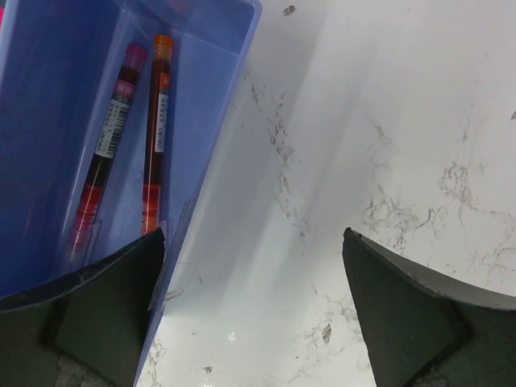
### Sideways, where's the violet-blue bin at <97, 121> compared to the fingertips (cm)?
Left by 8.3 centimetres

### What advance is still needed to bring the fingertips level with the violet-blue bin at <97, 121> (cm)?
About 6.0 centimetres

